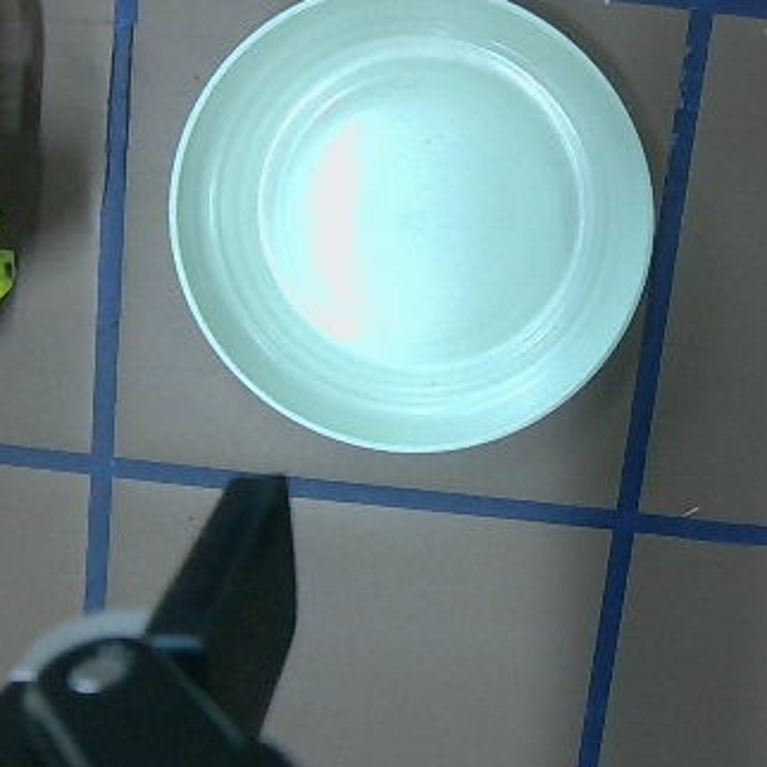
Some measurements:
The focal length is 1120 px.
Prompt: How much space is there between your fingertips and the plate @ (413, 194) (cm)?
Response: Around 32.1cm.

